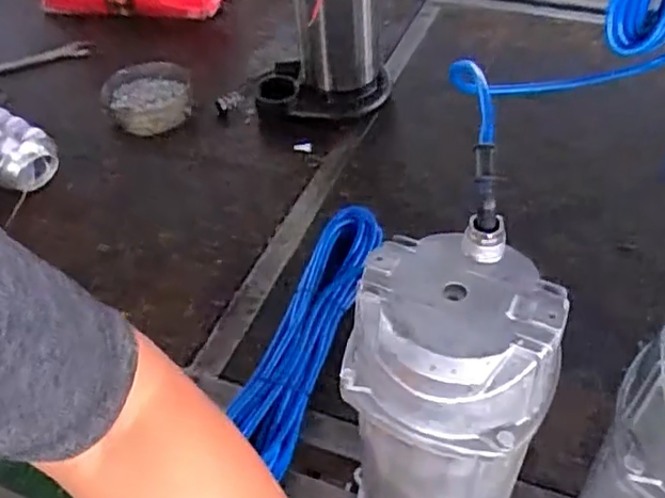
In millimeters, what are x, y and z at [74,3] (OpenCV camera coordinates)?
(-517, -492, 1349)

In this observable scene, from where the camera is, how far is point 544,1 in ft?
4.06

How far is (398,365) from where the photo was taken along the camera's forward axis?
382mm

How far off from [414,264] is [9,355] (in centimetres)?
23.3

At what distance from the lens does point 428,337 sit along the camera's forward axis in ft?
1.23

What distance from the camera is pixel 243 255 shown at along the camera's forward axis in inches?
34.99

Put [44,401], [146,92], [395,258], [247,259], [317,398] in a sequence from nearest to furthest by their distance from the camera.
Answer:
1. [44,401]
2. [395,258]
3. [317,398]
4. [247,259]
5. [146,92]

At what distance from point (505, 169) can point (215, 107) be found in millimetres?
460

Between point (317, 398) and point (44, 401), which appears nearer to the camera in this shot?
point (44, 401)

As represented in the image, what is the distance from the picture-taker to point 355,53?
95.3 cm

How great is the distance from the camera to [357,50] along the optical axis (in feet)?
3.09

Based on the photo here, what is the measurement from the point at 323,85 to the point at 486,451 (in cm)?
75.7

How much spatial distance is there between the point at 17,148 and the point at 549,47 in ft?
2.96

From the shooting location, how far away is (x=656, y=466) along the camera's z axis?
0.37 metres

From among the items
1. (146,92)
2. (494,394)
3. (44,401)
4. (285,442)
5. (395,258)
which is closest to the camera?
(44,401)

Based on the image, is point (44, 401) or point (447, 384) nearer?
point (44, 401)

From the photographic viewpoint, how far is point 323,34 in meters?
0.97

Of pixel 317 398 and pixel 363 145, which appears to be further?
pixel 363 145

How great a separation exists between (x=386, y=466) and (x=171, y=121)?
739 mm

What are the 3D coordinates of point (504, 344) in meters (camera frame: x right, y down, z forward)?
(0.095, 0.053, 0.372)

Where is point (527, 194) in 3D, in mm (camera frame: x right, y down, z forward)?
(285, -79, 978)

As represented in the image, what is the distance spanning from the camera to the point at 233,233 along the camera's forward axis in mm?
916

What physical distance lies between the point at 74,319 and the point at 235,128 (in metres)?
0.77
